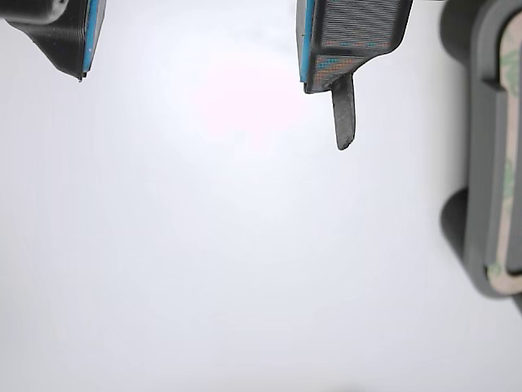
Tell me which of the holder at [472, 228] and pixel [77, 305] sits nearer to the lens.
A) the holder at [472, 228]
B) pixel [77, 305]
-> A
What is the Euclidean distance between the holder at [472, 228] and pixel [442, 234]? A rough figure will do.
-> 3 inches
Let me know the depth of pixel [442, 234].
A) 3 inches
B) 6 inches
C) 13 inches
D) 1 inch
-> C
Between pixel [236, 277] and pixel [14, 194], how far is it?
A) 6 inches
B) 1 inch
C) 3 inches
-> A
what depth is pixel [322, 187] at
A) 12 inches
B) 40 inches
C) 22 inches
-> A
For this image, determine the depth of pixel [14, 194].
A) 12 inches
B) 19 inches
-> A
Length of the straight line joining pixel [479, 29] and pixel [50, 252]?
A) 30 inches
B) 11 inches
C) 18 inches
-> B
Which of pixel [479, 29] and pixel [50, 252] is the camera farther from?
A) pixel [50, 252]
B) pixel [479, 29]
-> A
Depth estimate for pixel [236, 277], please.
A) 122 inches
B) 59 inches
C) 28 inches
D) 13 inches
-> D
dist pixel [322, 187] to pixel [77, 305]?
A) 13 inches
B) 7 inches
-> B
